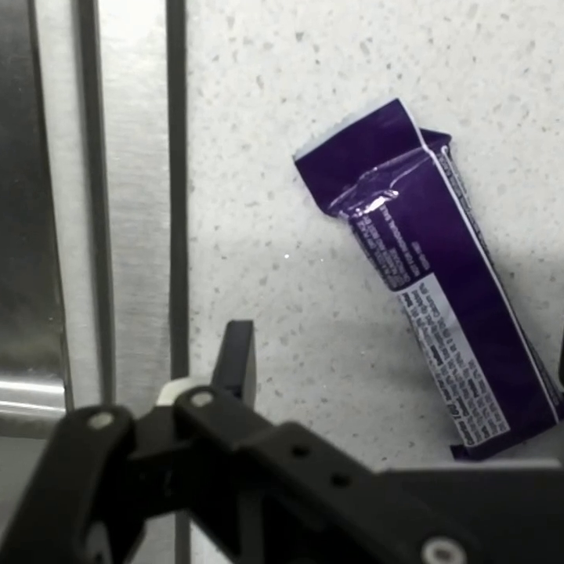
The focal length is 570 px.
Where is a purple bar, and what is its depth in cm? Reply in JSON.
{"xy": [448, 290], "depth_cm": 19.1}
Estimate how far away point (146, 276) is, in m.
0.21
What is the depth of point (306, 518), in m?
0.08
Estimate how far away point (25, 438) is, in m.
0.35
